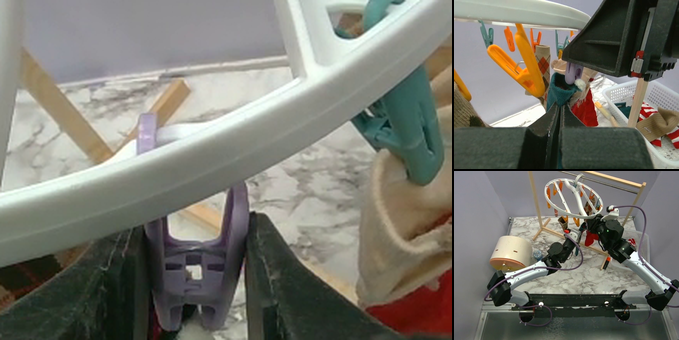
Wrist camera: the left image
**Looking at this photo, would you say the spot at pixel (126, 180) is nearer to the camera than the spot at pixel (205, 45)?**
Yes.

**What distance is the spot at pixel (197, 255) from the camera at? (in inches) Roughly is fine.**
5 in.

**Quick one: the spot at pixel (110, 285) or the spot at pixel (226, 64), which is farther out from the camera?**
The spot at pixel (226, 64).

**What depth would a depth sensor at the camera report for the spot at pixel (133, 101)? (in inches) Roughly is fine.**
31 in.

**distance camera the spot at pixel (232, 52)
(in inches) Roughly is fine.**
29 in.

